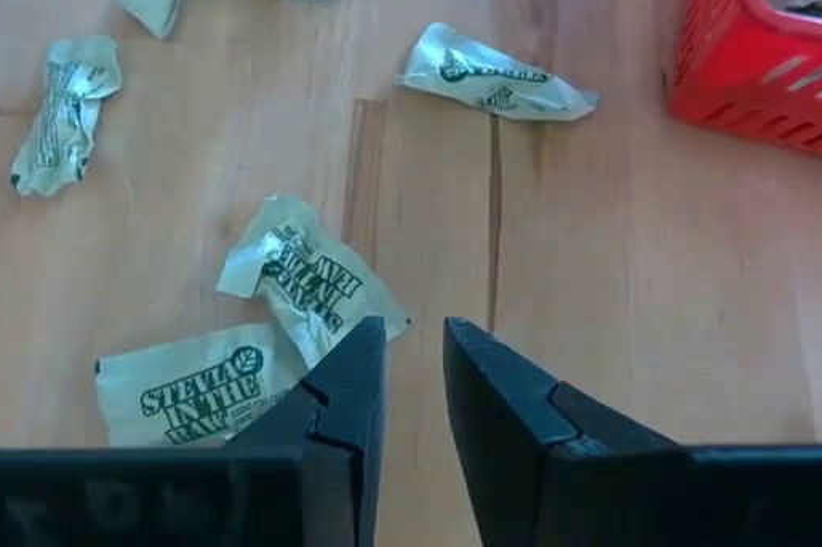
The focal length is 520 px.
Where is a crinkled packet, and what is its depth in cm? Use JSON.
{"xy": [291, 266], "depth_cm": 14.5}
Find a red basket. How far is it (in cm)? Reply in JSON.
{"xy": [782, 75], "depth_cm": 12.4}
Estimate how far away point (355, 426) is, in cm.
6.3
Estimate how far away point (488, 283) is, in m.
0.150
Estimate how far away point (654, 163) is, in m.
0.160
